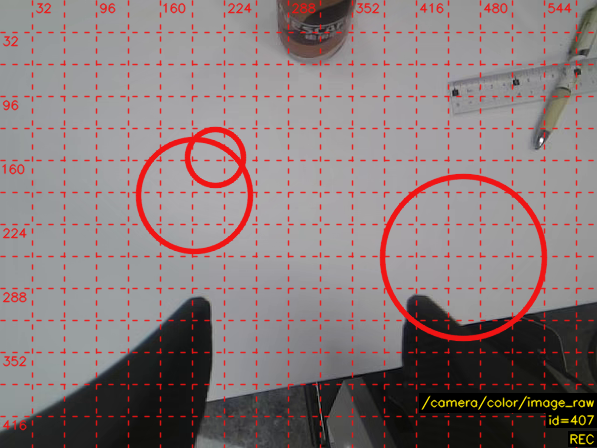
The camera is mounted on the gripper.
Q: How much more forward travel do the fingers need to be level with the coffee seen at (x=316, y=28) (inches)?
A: 9.8
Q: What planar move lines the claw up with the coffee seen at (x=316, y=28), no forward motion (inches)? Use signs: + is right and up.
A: (0.3, 2.9)
